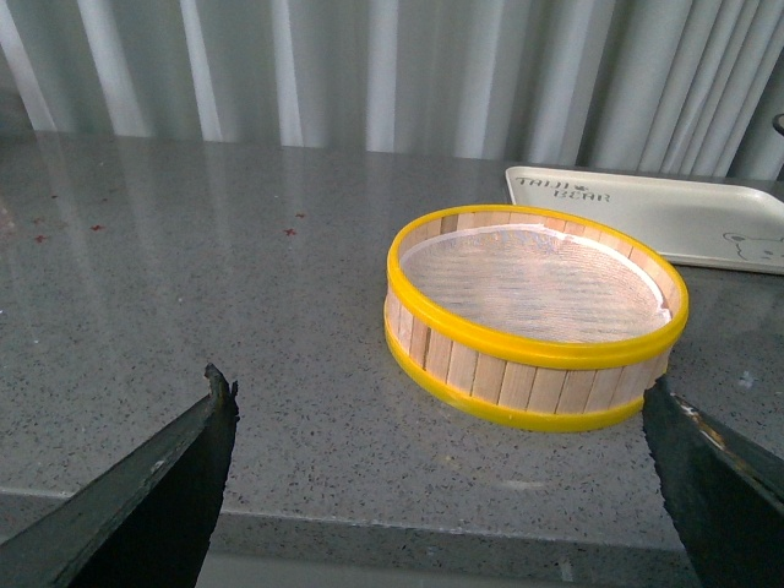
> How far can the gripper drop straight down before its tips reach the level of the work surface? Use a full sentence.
The tool tip's height over the work surface is 6.3 inches.
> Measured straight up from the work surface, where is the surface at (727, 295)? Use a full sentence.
Measured up from the work surface, the surface at (727, 295) is at 0.0 inches.
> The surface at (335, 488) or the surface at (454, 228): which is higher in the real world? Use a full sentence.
The one that's higher is the surface at (454, 228).
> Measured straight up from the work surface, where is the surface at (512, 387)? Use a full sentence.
Measured up from the work surface, the surface at (512, 387) is at 1.2 inches.
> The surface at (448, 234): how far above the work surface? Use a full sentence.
The surface at (448, 234) is 1.8 inches above the work surface.
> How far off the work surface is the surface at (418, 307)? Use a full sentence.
The surface at (418, 307) is 2.4 inches above the work surface.
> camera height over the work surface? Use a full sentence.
The camera is 9.1 inches above the work surface.
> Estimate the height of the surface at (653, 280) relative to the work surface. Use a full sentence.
Relative to the work surface, the height of the surface at (653, 280) is 2.0 inches.
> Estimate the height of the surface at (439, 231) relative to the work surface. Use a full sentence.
The surface at (439, 231) is 2.0 inches above the work surface.
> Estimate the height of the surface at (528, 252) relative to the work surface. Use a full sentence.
The surface at (528, 252) is 1.3 inches above the work surface.
